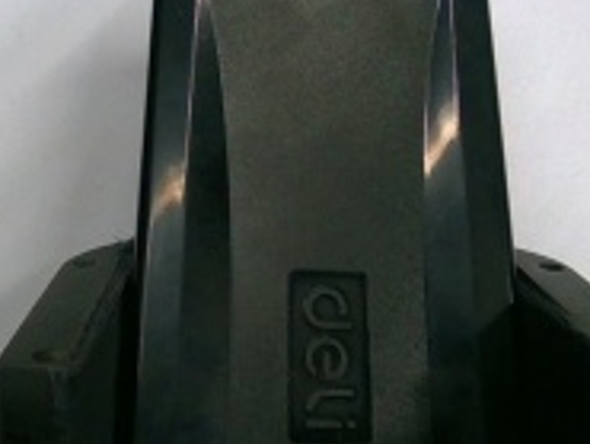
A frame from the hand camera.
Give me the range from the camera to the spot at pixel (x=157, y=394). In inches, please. 2.9
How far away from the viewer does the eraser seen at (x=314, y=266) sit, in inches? 3.2
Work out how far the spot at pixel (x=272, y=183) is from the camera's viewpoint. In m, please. 0.084
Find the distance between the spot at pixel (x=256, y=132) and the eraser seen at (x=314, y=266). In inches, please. 0.7
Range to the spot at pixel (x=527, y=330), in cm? 8.1
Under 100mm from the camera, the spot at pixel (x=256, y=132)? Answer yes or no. yes
